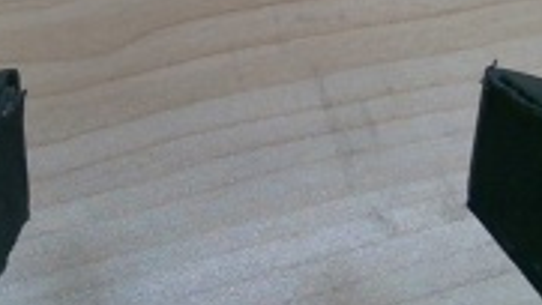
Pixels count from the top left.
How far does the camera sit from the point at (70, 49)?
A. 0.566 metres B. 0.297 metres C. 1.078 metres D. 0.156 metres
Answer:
D
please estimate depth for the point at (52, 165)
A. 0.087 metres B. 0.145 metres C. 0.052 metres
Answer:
B
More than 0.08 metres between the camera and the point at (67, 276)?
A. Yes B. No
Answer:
A
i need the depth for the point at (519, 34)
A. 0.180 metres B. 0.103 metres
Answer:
A
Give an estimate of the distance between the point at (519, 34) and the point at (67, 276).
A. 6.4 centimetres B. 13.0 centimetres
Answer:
B
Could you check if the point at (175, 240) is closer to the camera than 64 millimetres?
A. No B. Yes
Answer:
A
